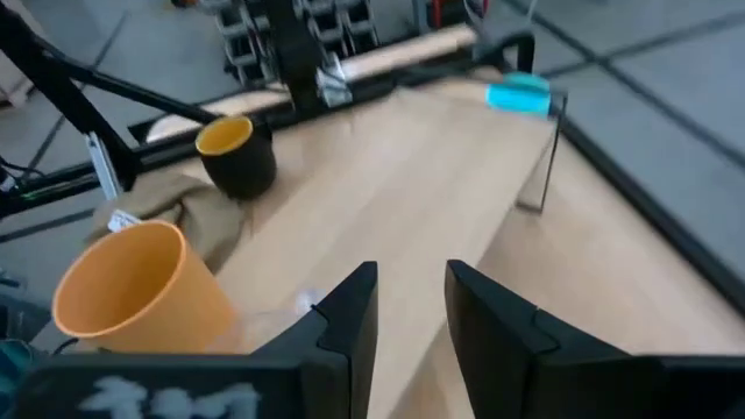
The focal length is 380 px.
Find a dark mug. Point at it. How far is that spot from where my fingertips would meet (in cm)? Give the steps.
Where the fingertips would meet: pixel (410, 276), depth: about 10.9 cm
Dark mug: pixel (234, 140), depth: about 58.8 cm
Forward = object depth - fingertip depth = 58.8 - 10.9 = 47.9 cm
Right of the fingertips: about -22.9 cm
Down from the fingertips: about -13.0 cm
Distance = sqrt(forward^2 + right^2 + down^2) = sqrt(47.9^2 + (-22.9)^2 + (-13.0)^2) = 54.7 cm
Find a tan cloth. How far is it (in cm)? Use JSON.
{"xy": [169, 197], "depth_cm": 60.7}
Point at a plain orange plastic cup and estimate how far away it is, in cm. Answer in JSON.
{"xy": [169, 309], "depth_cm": 21.3}
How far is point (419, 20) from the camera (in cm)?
275.0
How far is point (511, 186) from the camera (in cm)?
34.3
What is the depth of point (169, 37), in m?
3.372
